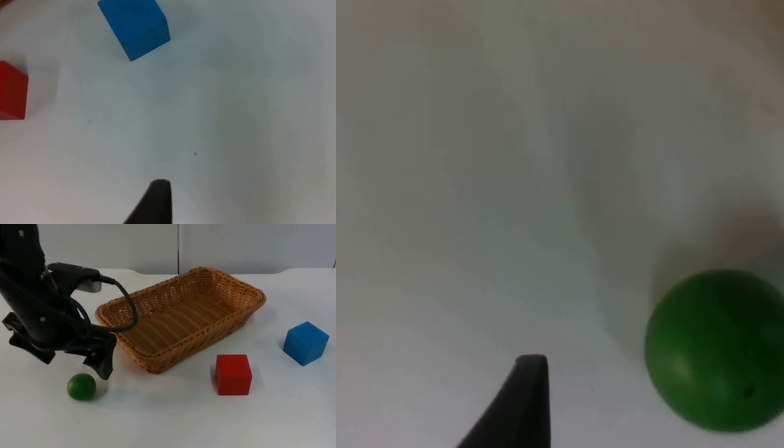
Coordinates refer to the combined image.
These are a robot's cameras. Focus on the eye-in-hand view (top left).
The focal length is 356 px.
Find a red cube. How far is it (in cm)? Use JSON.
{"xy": [11, 98], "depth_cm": 34.6}
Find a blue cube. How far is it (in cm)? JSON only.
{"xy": [135, 19], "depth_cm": 34.2}
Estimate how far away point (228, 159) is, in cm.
35.4
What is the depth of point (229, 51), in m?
0.382
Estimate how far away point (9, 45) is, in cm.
39.3
